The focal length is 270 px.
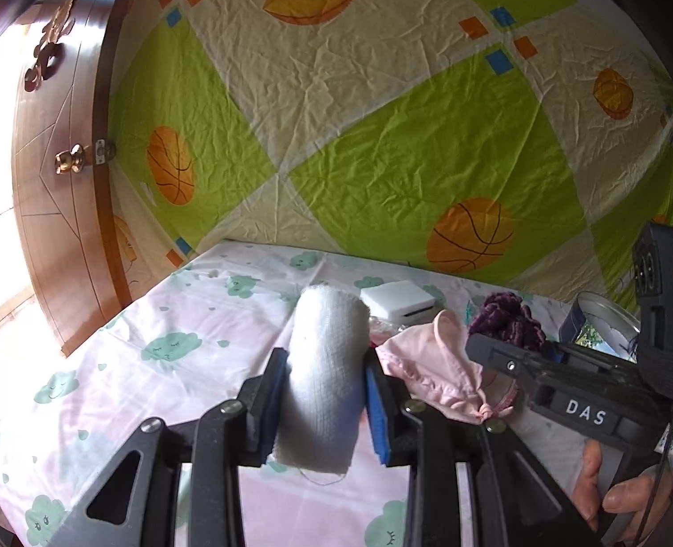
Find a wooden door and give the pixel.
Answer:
(61, 170)

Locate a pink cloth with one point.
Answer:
(438, 366)

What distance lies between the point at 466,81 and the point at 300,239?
0.378 metres

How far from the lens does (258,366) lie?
23.2 centimetres

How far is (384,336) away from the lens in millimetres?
278

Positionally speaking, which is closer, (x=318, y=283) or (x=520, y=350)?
(x=520, y=350)

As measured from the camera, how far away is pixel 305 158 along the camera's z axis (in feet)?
1.242

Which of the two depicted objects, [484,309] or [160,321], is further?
[160,321]

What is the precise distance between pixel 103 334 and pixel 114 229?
0.378 m

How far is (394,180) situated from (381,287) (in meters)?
0.158

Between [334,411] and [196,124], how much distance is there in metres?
0.483

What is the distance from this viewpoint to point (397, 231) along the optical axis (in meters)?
0.411

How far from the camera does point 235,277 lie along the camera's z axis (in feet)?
1.217

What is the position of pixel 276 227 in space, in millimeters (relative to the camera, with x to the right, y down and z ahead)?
(-104, -80, 459)

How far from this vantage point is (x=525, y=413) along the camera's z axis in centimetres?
19.6

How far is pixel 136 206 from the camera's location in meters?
0.497

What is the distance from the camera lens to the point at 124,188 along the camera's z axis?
0.478m

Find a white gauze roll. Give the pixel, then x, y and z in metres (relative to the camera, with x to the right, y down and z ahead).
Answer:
(325, 374), at (-0.004, 0.037, 0.093)

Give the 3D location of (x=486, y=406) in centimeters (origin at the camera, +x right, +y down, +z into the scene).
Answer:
(11.7, 10.0, 16.7)

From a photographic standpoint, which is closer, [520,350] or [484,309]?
[520,350]
